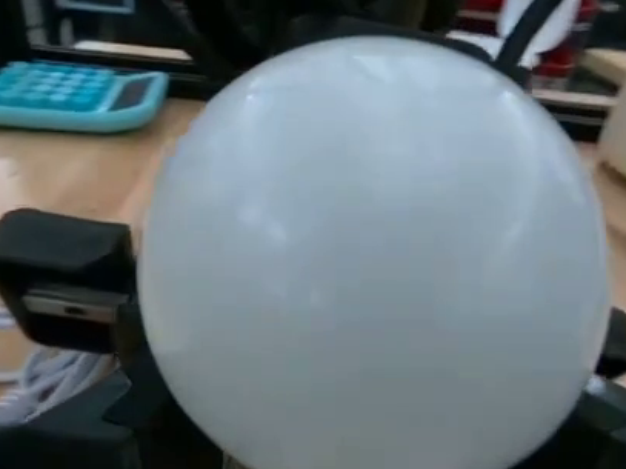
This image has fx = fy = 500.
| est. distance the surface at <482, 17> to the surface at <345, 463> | 264.3 cm |
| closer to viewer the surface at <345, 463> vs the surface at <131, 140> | the surface at <345, 463> |
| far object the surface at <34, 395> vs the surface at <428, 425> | the surface at <34, 395> |
